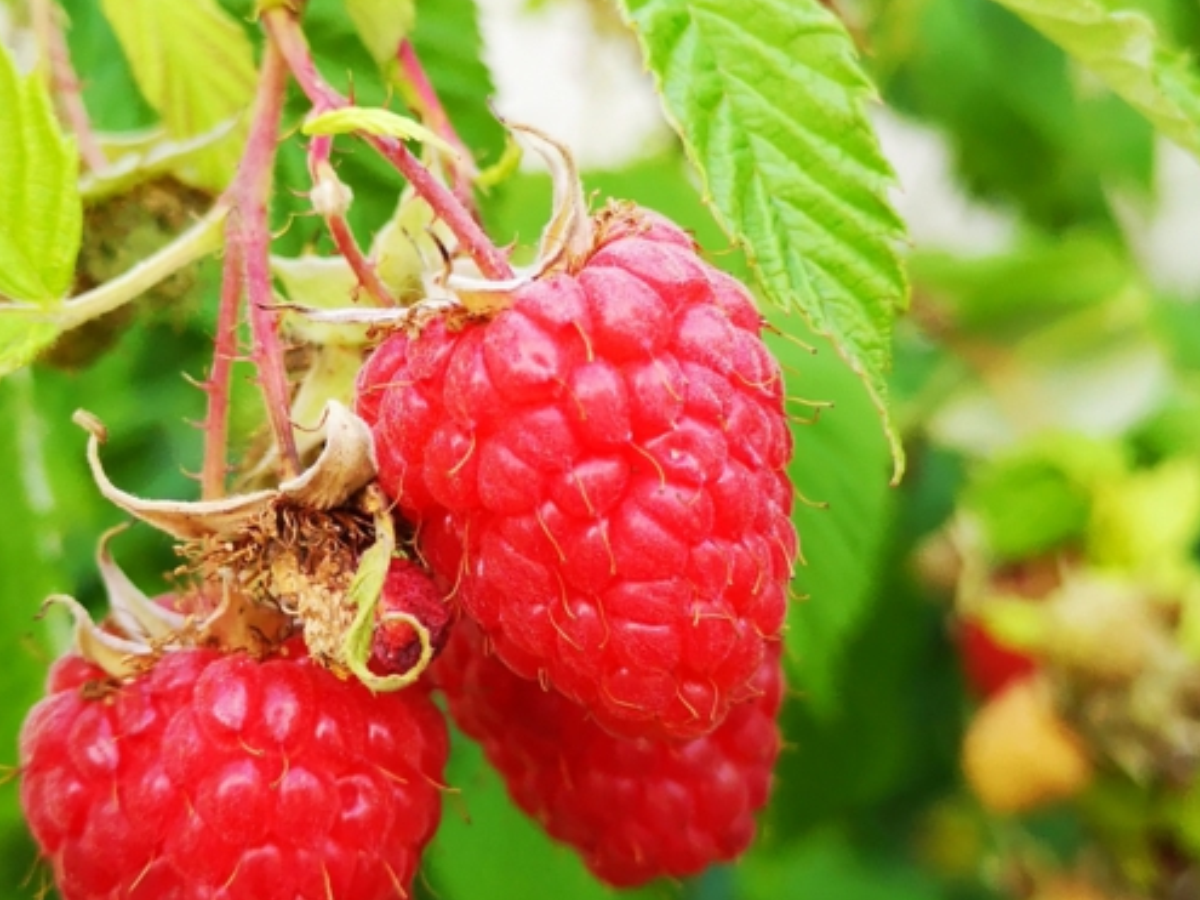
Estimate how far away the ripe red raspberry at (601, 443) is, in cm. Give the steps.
Endpoints: (496, 294), (723, 720)
True size ≈ 1.8 cm
Apparent size = sqrt((723 - 496)^2 + (720 - 294)^2) = 483 px
Focal length ≈ 1880 px
Depth = focal length * true size / apparent size = 1880 * 1.8 / 483 = 7.0 cm
